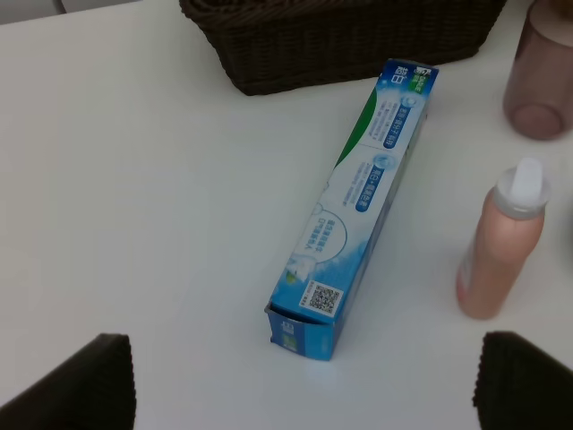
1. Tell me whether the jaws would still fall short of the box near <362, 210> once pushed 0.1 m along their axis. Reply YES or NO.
YES
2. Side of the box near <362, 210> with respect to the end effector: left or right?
right
